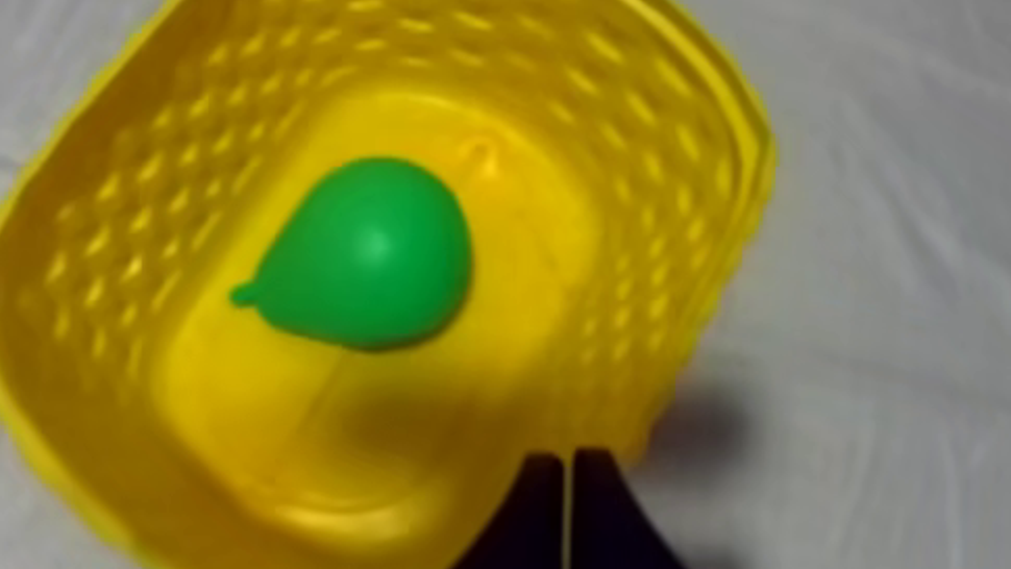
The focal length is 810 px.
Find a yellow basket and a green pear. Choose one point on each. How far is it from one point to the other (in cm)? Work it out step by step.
Yellow basket: pixel (105, 234), depth ≈ 21.5 cm
Green pear: pixel (367, 255), depth ≈ 25.6 cm
Offset across the image ≈ 7.6 cm
Depth offset = 25.6 − 21.5 = 4.1 cm
Total distance = √(offset across the image² + depth offset²) = √(7.6² + 4.1²) = 8.6 cm
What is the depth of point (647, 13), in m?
0.236
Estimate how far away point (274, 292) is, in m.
0.269
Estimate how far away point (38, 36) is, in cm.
28.5
